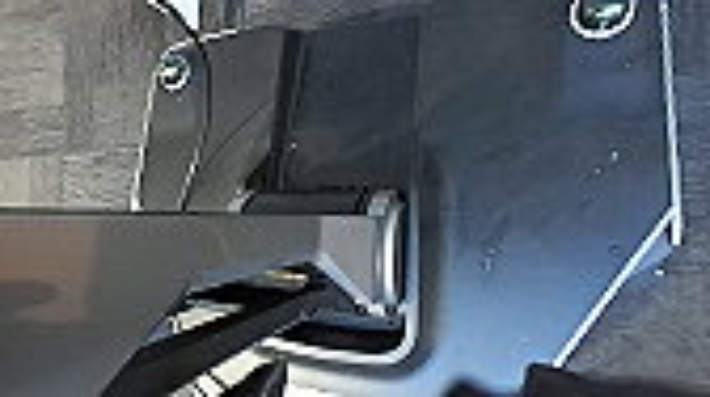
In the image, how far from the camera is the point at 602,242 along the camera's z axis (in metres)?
0.337

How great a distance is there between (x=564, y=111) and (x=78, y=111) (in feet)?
3.828

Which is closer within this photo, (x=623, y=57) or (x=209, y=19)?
(x=623, y=57)

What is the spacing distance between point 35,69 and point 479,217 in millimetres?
1327

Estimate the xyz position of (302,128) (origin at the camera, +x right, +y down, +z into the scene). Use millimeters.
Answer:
(-58, -99, 499)

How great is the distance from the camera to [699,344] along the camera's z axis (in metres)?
0.545

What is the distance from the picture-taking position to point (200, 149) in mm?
514

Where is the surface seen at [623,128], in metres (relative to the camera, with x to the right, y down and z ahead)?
(0.262, -0.069, 0.345)

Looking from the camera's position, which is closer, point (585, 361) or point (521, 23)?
point (521, 23)

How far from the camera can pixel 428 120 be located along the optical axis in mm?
411

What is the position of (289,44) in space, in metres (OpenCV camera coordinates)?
(-0.076, -0.218, 0.509)

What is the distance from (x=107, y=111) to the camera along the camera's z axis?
97.7 centimetres

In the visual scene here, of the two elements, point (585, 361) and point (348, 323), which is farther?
point (585, 361)

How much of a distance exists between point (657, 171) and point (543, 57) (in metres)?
0.152

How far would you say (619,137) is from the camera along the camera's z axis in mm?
345

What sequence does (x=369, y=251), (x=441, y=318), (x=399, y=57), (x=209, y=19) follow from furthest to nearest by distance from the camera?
(x=209, y=19) > (x=399, y=57) > (x=441, y=318) > (x=369, y=251)

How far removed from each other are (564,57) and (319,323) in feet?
1.294

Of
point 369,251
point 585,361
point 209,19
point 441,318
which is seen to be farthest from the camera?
point 209,19

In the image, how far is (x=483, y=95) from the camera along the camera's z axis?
395 millimetres

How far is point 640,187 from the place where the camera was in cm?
33.3

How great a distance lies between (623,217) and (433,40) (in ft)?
0.881

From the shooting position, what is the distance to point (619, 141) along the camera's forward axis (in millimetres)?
345

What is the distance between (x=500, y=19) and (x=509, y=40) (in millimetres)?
28
